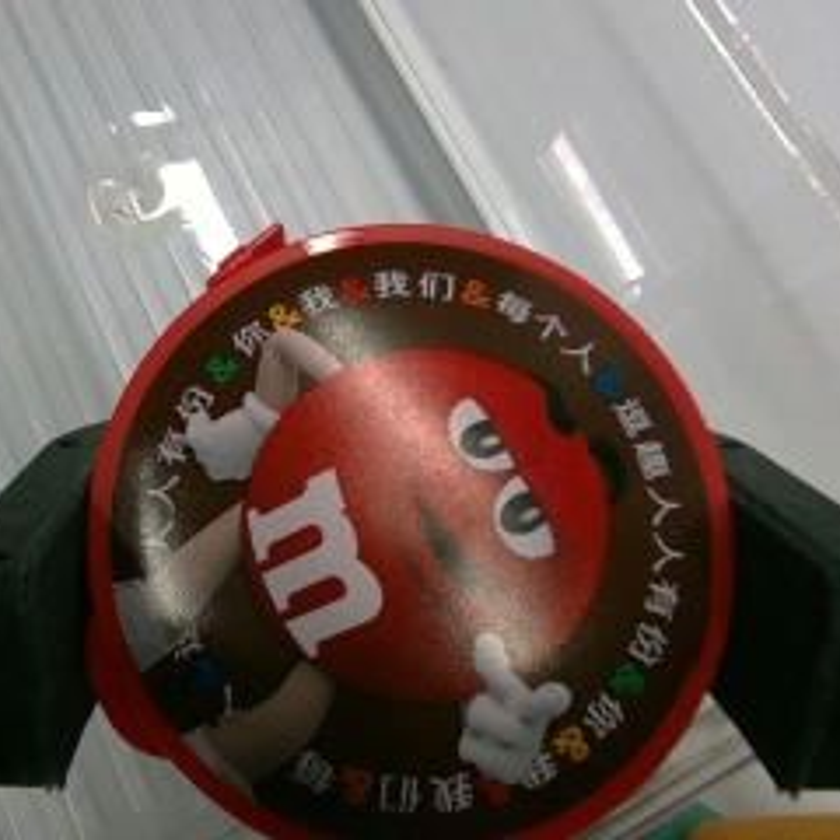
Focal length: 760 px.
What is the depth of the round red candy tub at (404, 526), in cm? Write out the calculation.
True span ≈ 6.6 cm
Opposite edges: (92, 530), (729, 530)
Span in pixels = 729 - 92 = 637 px
Depth = focal length * true span / span in pixels = 760 * 6.6 / 637 = 7.9 cm
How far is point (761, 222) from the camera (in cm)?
18.4
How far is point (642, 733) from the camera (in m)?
0.075
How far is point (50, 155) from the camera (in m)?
0.170
